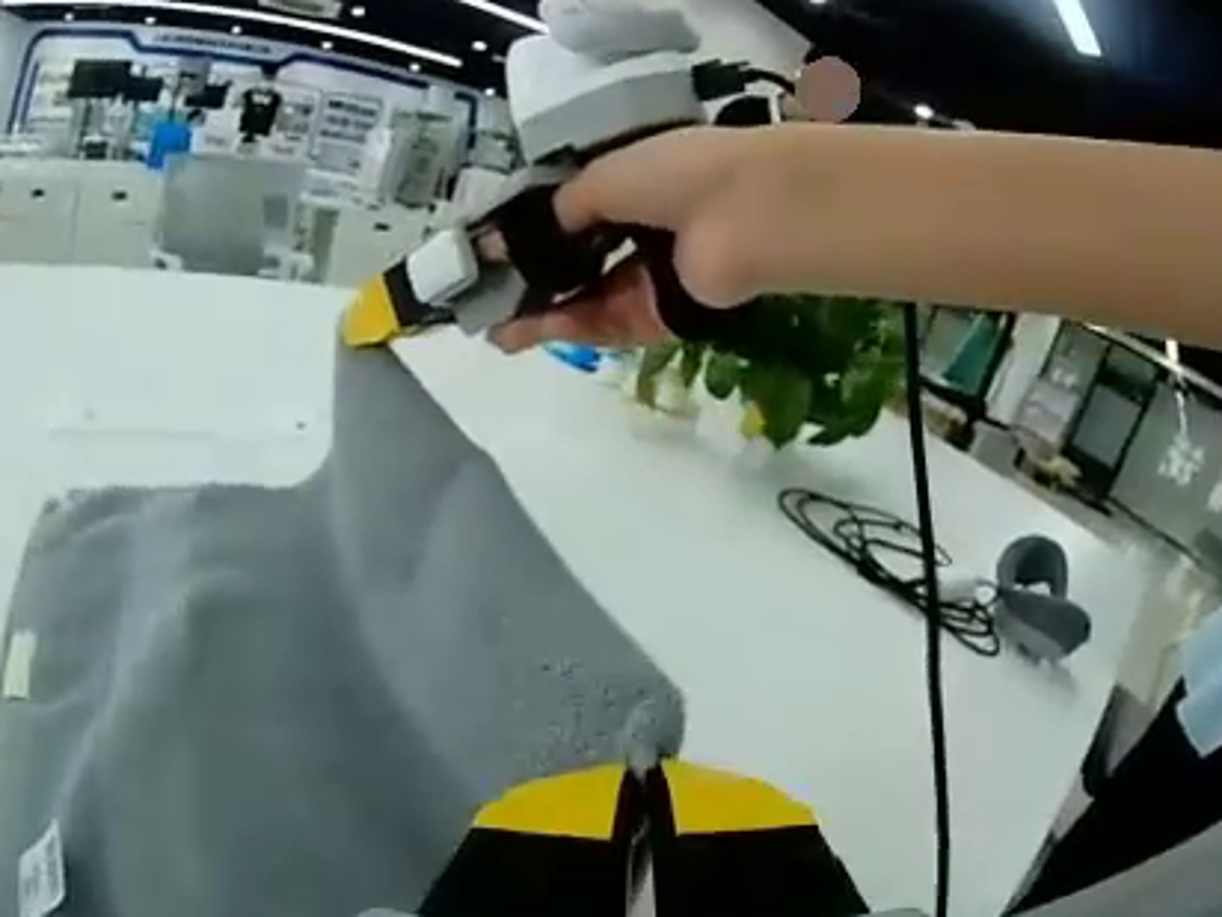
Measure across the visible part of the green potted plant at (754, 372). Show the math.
Real size ≈ 32.4 cm
Opposite edges: (639, 372), (903, 372)
Apparent size = 903 − 639 = 264 px
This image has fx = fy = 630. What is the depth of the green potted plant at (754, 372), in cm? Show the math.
Depth = focal length × real size ÷ apparent size = 630 × 32.4 ÷ 264 = 77.3 cm
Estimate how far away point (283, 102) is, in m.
4.292
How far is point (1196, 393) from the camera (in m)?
4.725
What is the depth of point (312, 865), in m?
0.174
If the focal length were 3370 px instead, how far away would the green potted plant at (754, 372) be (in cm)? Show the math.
Depth = focal length × real size ÷ apparent size = 3370 × 32.4 ÷ 264 = 413.6 cm
